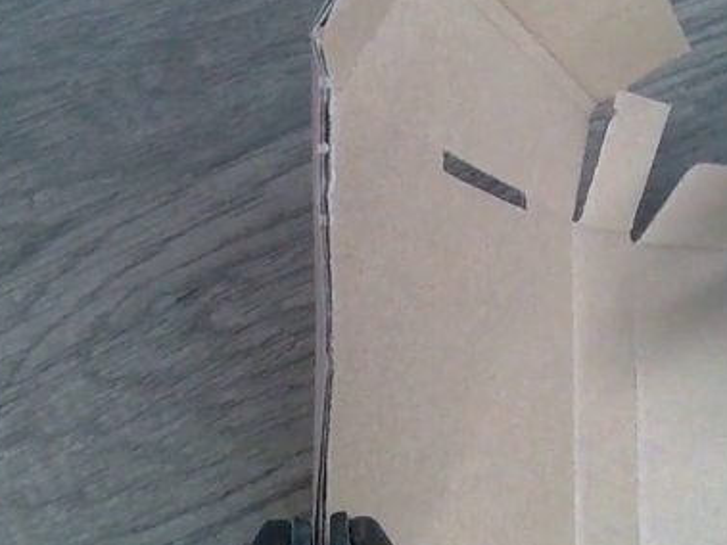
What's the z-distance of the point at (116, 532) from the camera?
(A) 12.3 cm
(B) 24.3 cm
(B) 24.3 cm

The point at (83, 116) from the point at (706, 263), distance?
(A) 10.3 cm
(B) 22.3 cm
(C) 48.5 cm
(B) 22.3 cm

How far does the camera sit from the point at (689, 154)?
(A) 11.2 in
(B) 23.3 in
(A) 11.2 in

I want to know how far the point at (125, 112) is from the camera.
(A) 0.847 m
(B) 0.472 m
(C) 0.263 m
(C) 0.263 m

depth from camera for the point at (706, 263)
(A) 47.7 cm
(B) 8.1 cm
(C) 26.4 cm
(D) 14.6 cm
(C) 26.4 cm

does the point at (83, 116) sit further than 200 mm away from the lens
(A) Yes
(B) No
(A) Yes

